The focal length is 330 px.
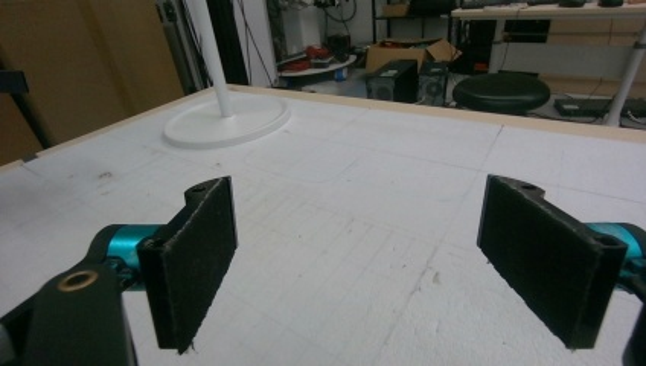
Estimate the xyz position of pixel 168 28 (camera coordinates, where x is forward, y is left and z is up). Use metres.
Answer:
(2.073, 0.974, 0.971)

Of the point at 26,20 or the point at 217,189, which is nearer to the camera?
the point at 217,189

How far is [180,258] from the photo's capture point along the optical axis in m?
0.07

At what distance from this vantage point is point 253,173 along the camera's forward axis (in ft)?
1.33

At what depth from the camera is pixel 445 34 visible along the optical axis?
10.849 ft

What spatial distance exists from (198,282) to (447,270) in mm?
214

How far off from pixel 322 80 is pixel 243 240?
319.7cm

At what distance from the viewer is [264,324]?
8.83 inches

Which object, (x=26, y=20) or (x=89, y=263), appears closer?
(x=89, y=263)

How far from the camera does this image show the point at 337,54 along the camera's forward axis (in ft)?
11.35

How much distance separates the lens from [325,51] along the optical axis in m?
3.35

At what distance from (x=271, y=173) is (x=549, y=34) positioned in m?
2.05

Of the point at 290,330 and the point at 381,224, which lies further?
the point at 381,224

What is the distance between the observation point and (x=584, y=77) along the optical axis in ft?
5.89

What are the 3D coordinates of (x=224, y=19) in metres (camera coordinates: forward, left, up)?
(1.489, 0.443, 0.738)

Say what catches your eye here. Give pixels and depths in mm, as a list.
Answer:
- stand (227, 118): 554 mm

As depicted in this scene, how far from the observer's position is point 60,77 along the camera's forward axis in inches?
61.41

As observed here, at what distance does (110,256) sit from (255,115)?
49.7cm
